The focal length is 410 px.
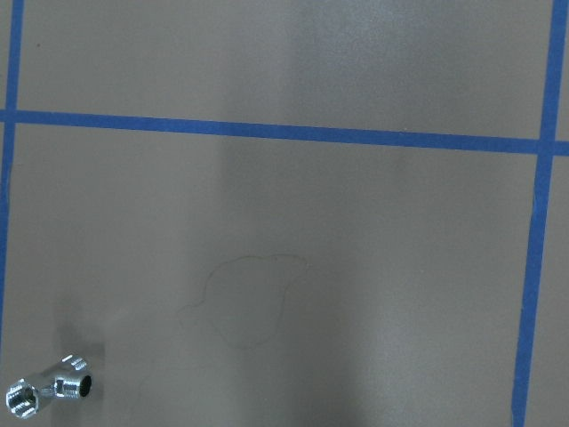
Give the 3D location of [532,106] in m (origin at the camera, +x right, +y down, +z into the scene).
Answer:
(0.168, -0.072, 0.278)

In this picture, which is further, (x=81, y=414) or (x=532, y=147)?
(x=81, y=414)

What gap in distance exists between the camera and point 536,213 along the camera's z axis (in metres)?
0.280

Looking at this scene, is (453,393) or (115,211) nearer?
(453,393)

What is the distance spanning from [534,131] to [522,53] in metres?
0.053

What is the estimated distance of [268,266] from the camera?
0.305m

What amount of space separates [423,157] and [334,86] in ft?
0.265

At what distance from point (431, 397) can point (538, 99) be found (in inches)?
8.66

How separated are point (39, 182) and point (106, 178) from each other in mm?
57

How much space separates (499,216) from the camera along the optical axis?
0.283 metres

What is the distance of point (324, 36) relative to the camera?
0.965 feet

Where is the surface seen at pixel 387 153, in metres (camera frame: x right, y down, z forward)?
(0.073, -0.041, 0.291)

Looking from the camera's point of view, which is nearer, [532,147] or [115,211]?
[532,147]

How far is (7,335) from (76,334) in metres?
0.062

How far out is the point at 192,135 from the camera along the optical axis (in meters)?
0.309

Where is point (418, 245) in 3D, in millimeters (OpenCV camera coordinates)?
(95, 24, 291)

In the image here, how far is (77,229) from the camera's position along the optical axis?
0.322 m

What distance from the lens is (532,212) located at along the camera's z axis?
28.0 centimetres

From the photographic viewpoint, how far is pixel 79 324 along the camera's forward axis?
1.066ft

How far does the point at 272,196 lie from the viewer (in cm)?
30.3
